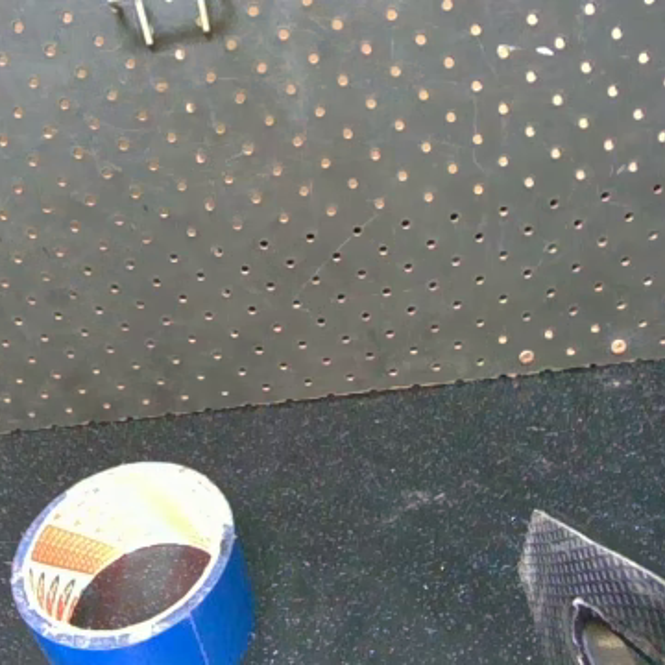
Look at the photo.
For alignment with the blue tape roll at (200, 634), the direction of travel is left.
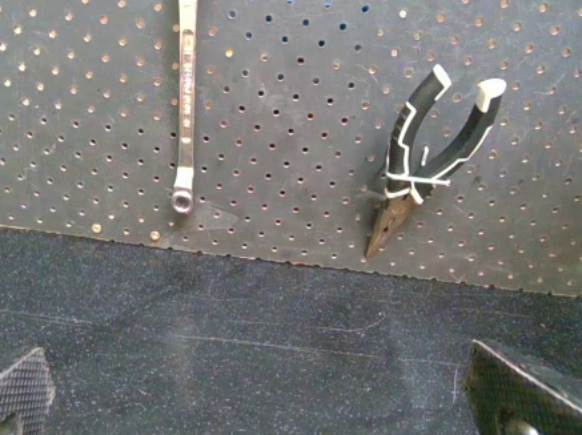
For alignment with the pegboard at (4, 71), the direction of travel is left.
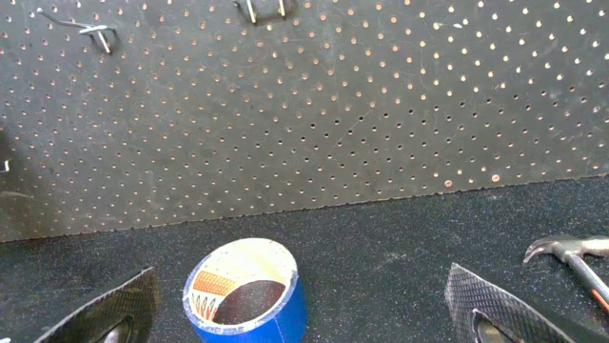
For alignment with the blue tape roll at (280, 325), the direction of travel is left.
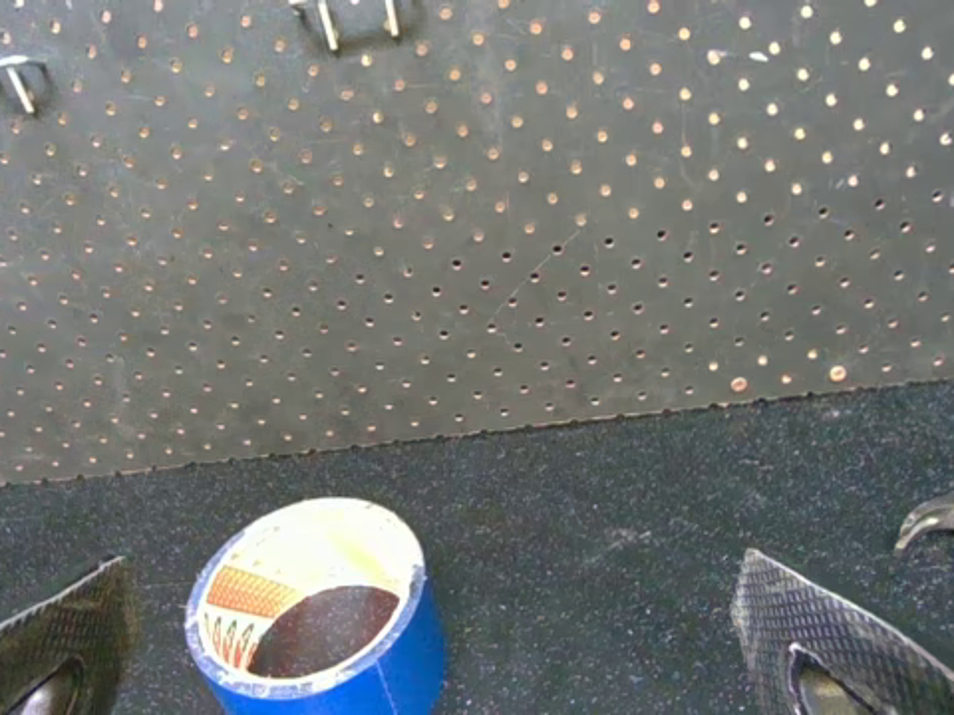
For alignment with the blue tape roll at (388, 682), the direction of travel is left.
